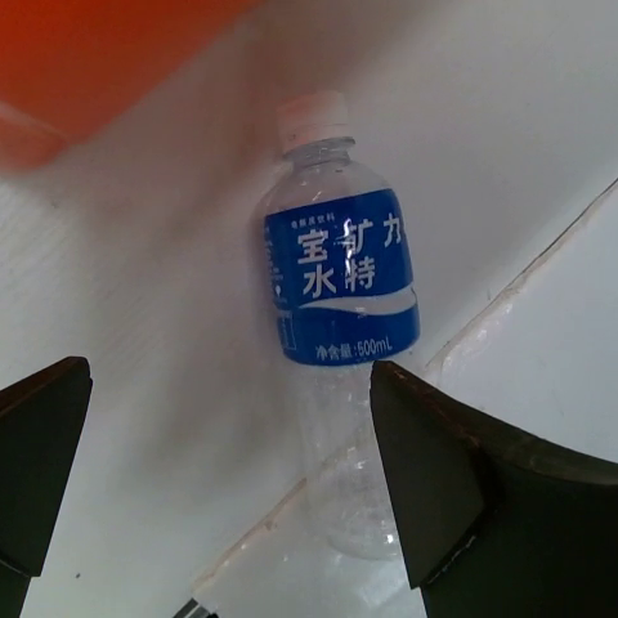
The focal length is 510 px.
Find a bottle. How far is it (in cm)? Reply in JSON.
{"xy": [345, 299], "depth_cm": 20.6}
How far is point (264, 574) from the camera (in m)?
0.288
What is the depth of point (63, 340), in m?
0.244
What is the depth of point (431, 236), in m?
0.268
